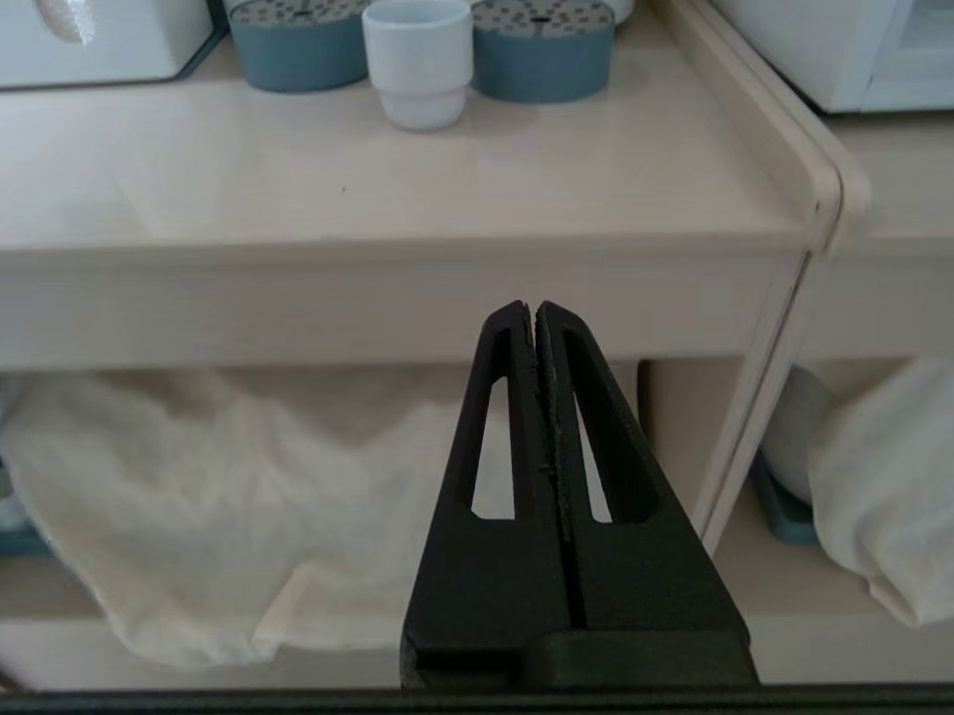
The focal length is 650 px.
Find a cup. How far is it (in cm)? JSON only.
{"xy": [417, 60], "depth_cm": 42.8}
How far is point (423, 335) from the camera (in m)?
0.415
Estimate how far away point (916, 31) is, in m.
0.423
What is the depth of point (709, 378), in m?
0.517
